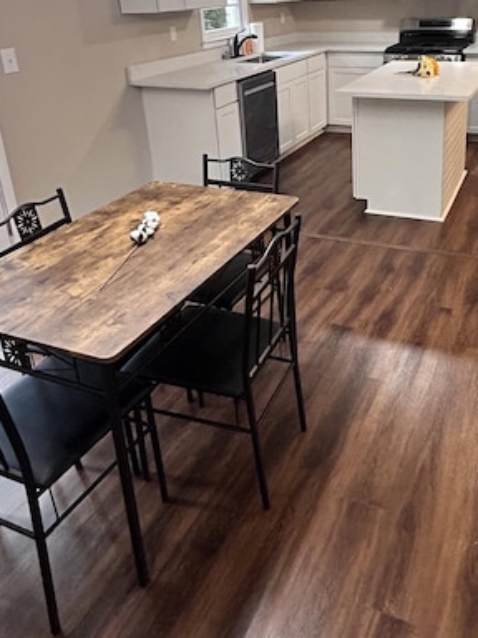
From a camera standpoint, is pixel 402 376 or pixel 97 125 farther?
pixel 97 125

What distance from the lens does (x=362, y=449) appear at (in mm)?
2189

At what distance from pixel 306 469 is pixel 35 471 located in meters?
0.89

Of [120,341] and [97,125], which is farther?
[97,125]

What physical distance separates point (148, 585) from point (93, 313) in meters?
0.79

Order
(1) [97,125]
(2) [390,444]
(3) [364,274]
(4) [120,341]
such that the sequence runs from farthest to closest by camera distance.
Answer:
(1) [97,125] → (3) [364,274] → (2) [390,444] → (4) [120,341]

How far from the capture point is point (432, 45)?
5.05 m

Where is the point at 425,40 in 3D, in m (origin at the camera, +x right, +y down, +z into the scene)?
(1.92, -2.87, 5.15)

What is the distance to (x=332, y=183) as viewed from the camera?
14.9 feet

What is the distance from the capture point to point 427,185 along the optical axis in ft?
11.9

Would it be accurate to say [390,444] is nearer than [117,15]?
Yes

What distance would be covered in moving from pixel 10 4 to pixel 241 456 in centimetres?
275

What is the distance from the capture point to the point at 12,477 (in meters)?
1.67

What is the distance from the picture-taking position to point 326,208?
13.4 ft

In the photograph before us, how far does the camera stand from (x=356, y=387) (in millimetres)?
2461

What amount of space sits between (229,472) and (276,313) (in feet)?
3.13

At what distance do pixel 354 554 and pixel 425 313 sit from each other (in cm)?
134

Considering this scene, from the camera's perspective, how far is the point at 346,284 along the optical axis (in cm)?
315

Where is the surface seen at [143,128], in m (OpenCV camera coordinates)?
(-0.73, -1.50, 4.30)

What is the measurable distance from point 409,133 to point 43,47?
7.81 feet

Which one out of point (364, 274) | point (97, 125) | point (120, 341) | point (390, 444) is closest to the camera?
point (120, 341)

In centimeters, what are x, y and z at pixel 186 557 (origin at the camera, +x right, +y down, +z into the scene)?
(-13, 67, 196)

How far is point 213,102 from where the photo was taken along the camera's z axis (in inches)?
155
